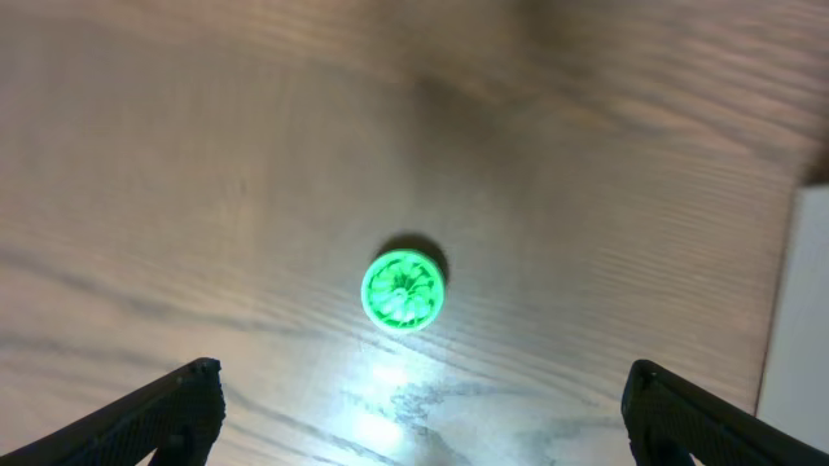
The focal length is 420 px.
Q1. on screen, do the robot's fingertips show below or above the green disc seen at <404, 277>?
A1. Below.

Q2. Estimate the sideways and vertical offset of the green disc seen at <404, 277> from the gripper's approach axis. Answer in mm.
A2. Left 7 mm and down 68 mm.

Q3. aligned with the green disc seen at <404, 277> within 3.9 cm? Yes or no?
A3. No.

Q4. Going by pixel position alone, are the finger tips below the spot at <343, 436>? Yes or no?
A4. No.

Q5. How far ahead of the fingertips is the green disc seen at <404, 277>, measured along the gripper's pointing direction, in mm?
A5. 152 mm.

